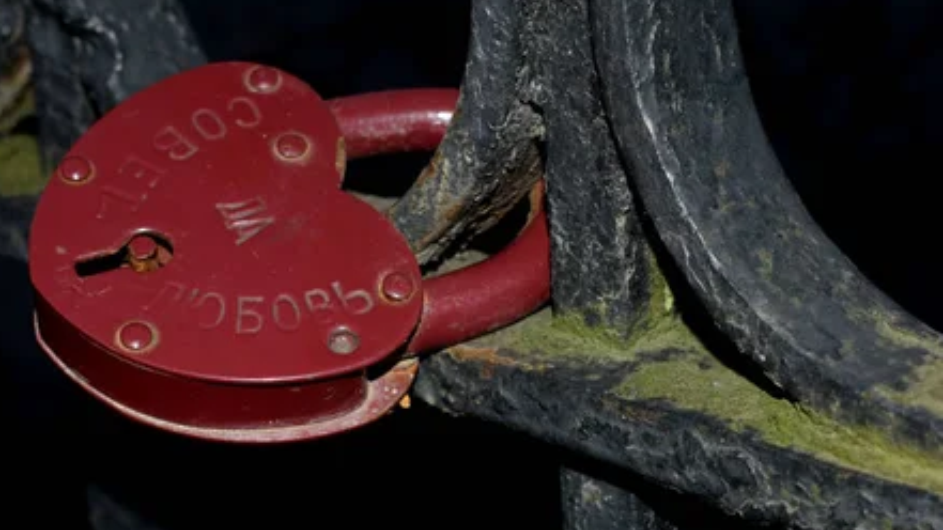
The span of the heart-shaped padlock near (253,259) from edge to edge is 70 mm.
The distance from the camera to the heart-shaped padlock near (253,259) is 482 mm.
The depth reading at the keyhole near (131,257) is 487 mm.
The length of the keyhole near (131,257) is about 19 mm.
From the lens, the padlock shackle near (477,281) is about 487 mm away.
